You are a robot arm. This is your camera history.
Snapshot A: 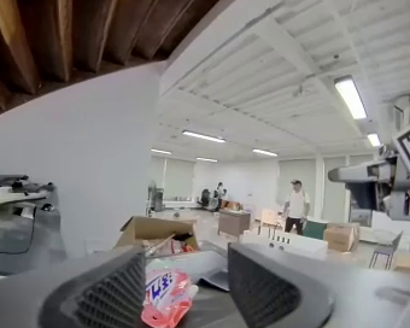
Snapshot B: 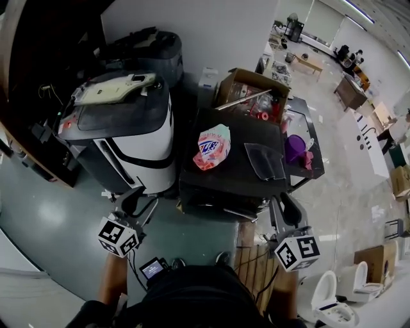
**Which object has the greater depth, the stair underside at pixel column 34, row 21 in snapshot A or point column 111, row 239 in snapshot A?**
Probably point column 111, row 239 in snapshot A.

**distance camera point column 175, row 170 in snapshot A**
Point column 175, row 170 in snapshot A sits about 5.96 metres away.

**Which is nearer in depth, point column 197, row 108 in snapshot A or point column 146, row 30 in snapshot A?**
Point column 146, row 30 in snapshot A.

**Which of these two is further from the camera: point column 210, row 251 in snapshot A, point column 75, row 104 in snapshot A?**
Point column 75, row 104 in snapshot A, I'd say.

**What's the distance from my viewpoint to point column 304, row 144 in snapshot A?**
Its depth is about 4.73 metres.

